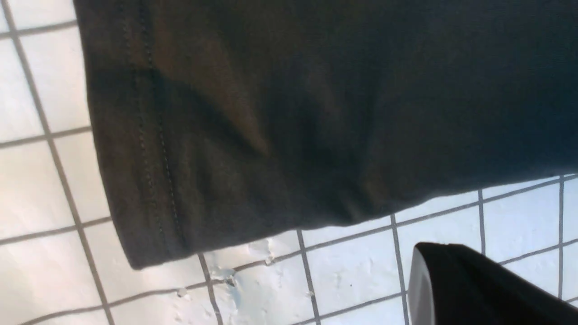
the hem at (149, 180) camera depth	16 cm
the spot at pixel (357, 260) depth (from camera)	20 cm
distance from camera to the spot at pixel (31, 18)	15 cm
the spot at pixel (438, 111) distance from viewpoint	18 cm
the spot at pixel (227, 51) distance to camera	16 cm
